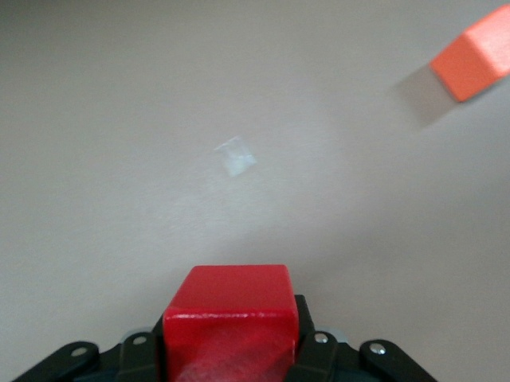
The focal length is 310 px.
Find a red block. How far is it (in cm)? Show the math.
Pixel: (231, 321)
Edge pixels: (163, 323), (298, 323)
Size in pixels = 298 - 163 = 135 px
Physical size: about 4.8 cm
Distance = focal length * physical size / size in pixels = 310 * 4.8 / 135 = 11.0 cm
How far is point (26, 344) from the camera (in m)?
0.235
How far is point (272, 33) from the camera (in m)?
0.290
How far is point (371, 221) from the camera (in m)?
0.268
